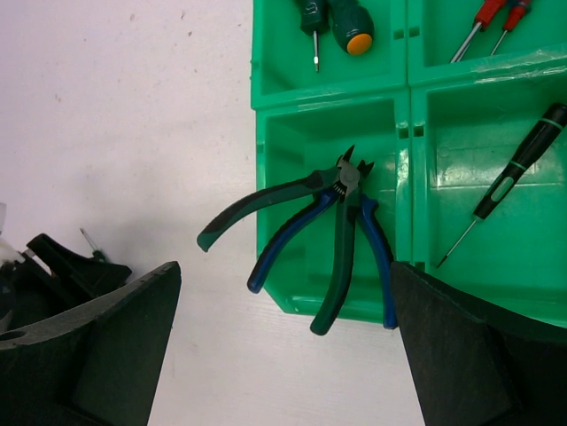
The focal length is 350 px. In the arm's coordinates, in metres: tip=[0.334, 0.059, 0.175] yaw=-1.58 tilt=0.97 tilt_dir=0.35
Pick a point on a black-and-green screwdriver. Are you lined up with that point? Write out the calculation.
Black-and-green screwdriver: pixel (514, 173)
Going straight down, the gripper lands at: (368, 249)
Gap right in the image ≈ 0.104 m
Gap up in the image ≈ 0.057 m
Image right, in the arm's axes = (cos(yaw), sin(yaw)) = (cos(-1.58), sin(-1.58)) = (-0.009, -1.000)
Image up, in the arm's axes = (-sin(yaw), cos(yaw)) = (1.000, -0.009)
Move = gap right * image right + gap up * image up = 0.104 * (-0.009, -1.000) + 0.057 * (1.000, -0.009) = (0.056, -0.105) m
Target = tip + move = (0.334, 0.059) + (0.056, -0.105) = (0.390, -0.046) m
Distance to move = sqrt(0.056^2 + (-0.105)^2) = 0.119 m
Lined up (within 0.02 m)? 0.119 >= 0.02, so no
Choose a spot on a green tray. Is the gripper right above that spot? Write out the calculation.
Green tray: pixel (330, 96)
Going straight down, the gripper lands at: (368, 249)
Gap right in the image ≈ -0.014 m
Gap up in the image ≈ 0.111 m
Image right, in the arm's axes = (cos(yaw), sin(yaw)) = (cos(-1.58), sin(-1.58)) = (-0.009, -1.000)
Image up, in the arm's axes = (-sin(yaw), cos(yaw)) = (1.000, -0.009)
Move = gap right * image right + gap up * image up = -0.014 * (-0.009, -1.000) + 0.111 * (1.000, -0.009) = (0.111, 0.013) m
Target = tip + move = (0.334, 0.059) + (0.111, 0.013) = (0.445, 0.072) m
Distance to move = sqrt(0.111^2 + 0.013^2) = 0.112 m
Lined up (within 0.02 m)? 0.112 >= 0.02, so no
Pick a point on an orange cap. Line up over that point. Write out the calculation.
Orange cap: pixel (360, 43)
Going straight down, the gripper lands at: (368, 249)
Gap right in the image ≈ -0.005 m
Gap up in the image ≈ 0.172 m
Image right, in the arm's axes = (cos(yaw), sin(yaw)) = (cos(-1.58), sin(-1.58)) = (-0.009, -1.000)
Image up, in the arm's axes = (-sin(yaw), cos(yaw)) = (1.000, -0.009)
Move = gap right * image right + gap up * image up = -0.005 * (-0.009, -1.000) + 0.172 * (1.000, -0.009) = (0.172, 0.003) m
Target = tip + move = (0.334, 0.059) + (0.172, 0.003) = (0.506, 0.062) m
Distance to move = sqrt(0.172^2 + 0.003^2) = 0.172 m
Already lined up (within 0.02 m)? 0.172 >= 0.02, so no
